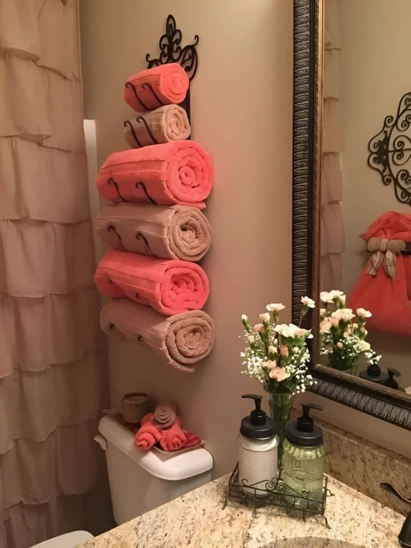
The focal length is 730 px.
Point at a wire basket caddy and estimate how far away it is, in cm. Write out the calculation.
Pixel: (278, 494)
Edges: (229, 484), (324, 504)
Size in pixels = sqrt((324 - 229)**2 + (504 - 484)**2) = 97 px
Real size ~ 20.2 cm
Distance from the camera = focal length * real size / size in pixels = 730 * 20.2 / 97 = 152.0 cm
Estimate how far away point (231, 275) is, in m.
1.798
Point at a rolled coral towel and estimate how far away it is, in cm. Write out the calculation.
Pixel: (158, 175)
Edges: (97, 178), (213, 173)
Size in pixels = sqrt((213 - 97)**2 + (178 - 173)**2) = 116 px
Real size ~ 28.1 cm
Distance from the camera = focal length * real size / size in pixels = 730 * 28.1 / 116 = 176.8 cm
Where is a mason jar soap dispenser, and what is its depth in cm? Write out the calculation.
Pixel: (304, 458)
Edges: (304, 403), (304, 507)
Size in pixels = 507 - 403 = 104 px
Real size ~ 21.3 cm
Distance from the camera = focal length * real size / size in pixels = 730 * 21.3 / 104 = 149.5 cm
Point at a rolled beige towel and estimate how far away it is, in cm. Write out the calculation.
Pixel: (156, 230)
Edges: (97, 223), (211, 237)
Size in pixels = sqrt((211 - 97)**2 + (237 - 223)**2) = 115 px
Real size ~ 28.1 cm
Distance from the camera = focal length * real size / size in pixels = 730 * 28.1 / 115 = 178.4 cm
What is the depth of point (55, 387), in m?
2.209
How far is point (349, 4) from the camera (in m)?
1.492
